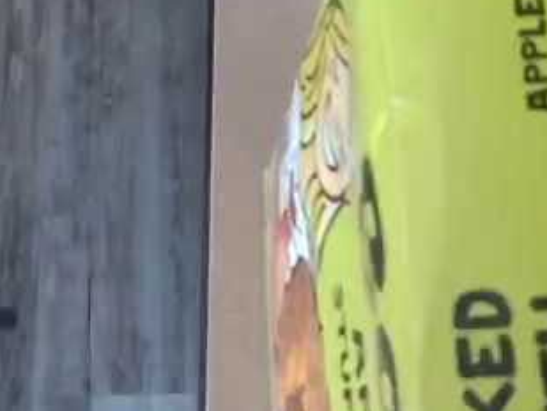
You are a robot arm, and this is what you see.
The distance between the lens and point (255, 87) is 11.6 in.
A straight line from point (255, 87) to point (71, 268) would be 28.9 in long.
Between point (135, 197) and point (135, 229), the distance is 1.2 in.
The distance from the camera to point (96, 190) is 40.2 in.
Of point (236, 192) and point (135, 197), the one nearer the lens is point (236, 192).
Along the camera's viewing axis, point (135, 229) is 39.9 in out.
